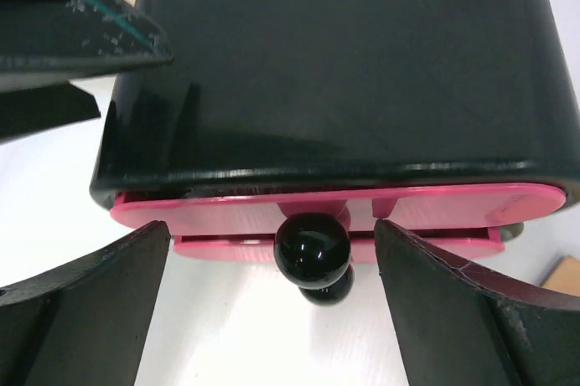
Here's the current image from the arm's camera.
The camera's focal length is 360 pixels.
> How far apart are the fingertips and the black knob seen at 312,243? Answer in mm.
24 mm
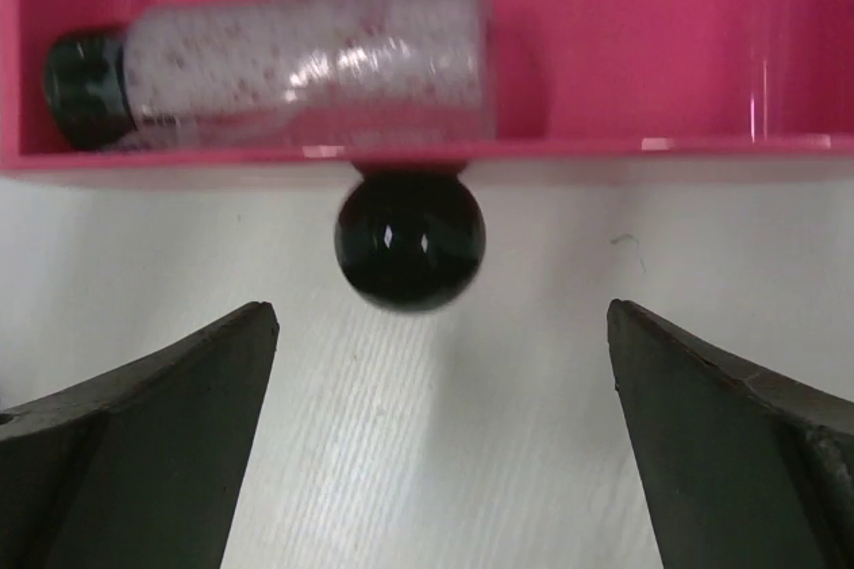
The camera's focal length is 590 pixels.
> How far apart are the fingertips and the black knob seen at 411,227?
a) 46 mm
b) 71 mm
a) 46 mm
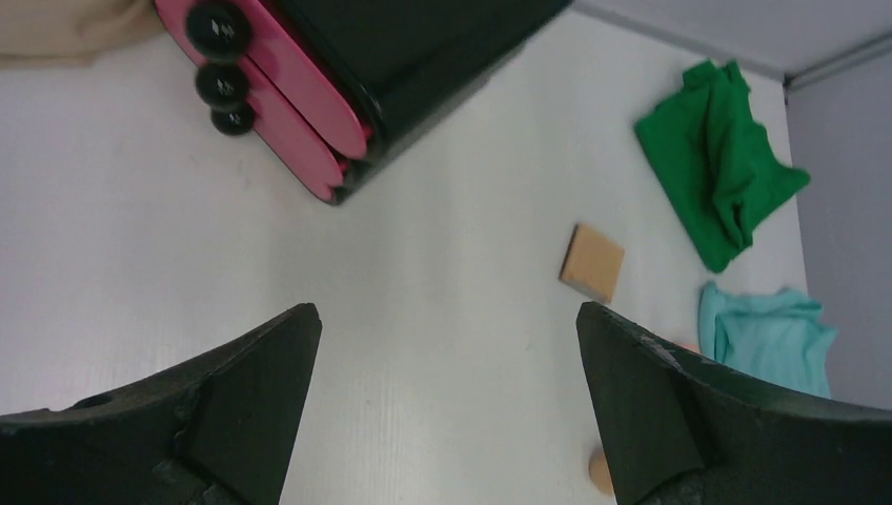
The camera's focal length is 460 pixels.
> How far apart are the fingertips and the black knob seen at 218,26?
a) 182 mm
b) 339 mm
a) 182 mm
